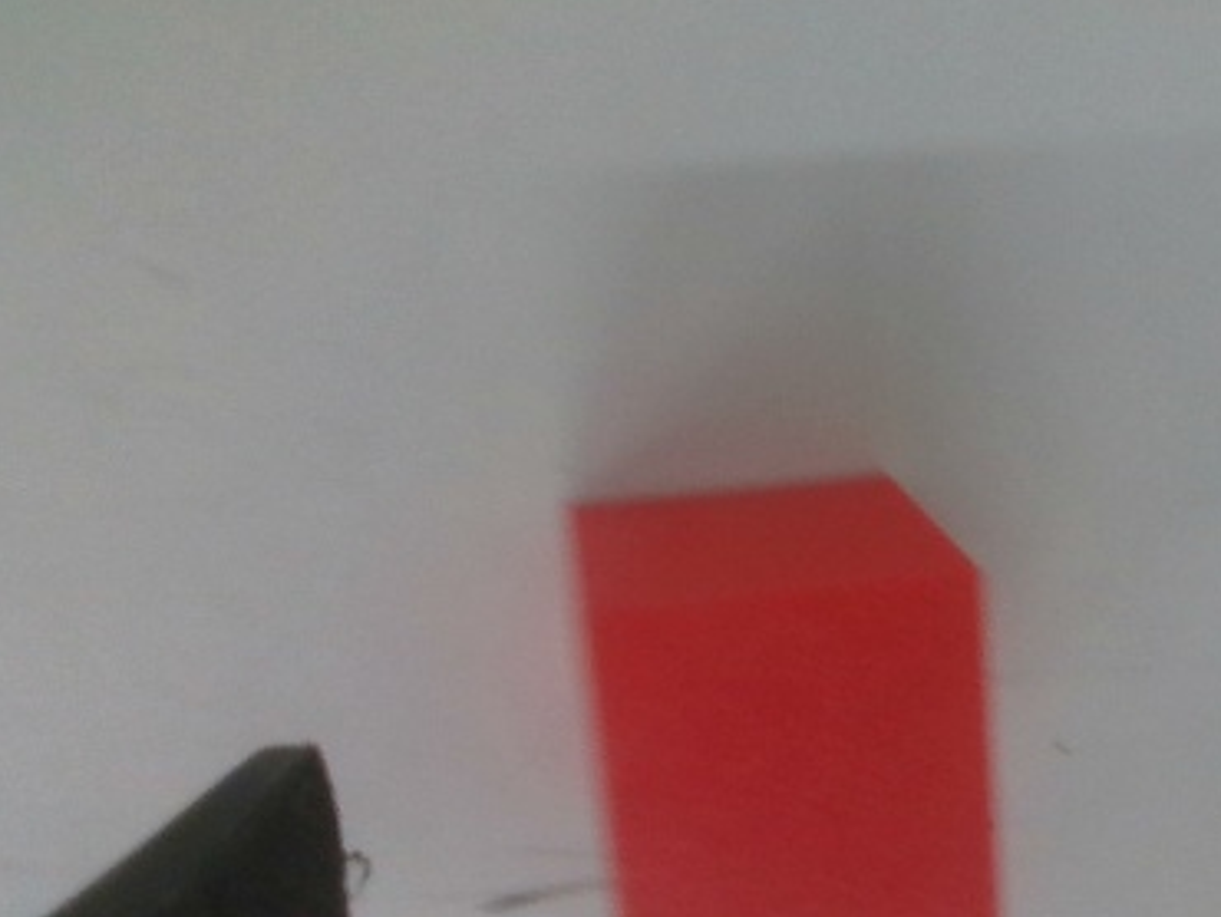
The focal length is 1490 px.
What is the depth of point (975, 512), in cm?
22.1
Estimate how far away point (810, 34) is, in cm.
20.3
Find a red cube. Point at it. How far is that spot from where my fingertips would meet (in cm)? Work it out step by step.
Where the fingertips would meet: pixel (829, 824), depth ≈ 11.9 cm
Red cube: pixel (783, 595), depth ≈ 16.7 cm
Forward = object depth - fingertip depth = 16.7 - 11.9 = 4.8 cm
Right of the fingertips ≈ -0.4 cm
Down from the fingertips ≈ -1.4 cm
Total distance = sqrt(forward^2 + right^2 + down^2) = sqrt(4.8^2 + (-0.4)^2 + (-1.4)^2) = 5.0 cm
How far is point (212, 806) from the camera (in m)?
0.104
